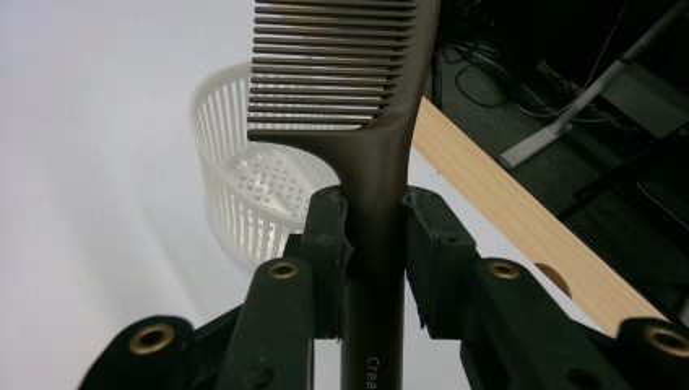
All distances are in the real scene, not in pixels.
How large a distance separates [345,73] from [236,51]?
0.356 metres

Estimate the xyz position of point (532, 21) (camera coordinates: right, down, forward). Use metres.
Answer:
(0.737, -0.676, 1.373)

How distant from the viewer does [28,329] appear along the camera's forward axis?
0.208 m

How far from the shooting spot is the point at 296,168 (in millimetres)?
309

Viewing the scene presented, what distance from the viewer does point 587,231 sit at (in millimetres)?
1231

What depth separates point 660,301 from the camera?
1132 millimetres

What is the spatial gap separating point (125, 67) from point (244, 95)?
17.0 cm

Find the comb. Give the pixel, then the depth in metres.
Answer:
[358, 104], 0.079 metres

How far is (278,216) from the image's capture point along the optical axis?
0.591 ft

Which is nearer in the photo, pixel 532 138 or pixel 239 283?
pixel 239 283

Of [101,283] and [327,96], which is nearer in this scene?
[327,96]

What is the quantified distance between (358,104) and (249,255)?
19.2cm

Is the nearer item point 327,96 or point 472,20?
point 327,96

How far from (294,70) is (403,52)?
2.5cm

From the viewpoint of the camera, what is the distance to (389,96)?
7.9cm

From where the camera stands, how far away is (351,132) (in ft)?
0.256

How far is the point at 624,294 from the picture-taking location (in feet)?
1.132

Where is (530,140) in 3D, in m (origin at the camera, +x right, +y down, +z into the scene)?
(0.751, -0.217, 1.414)
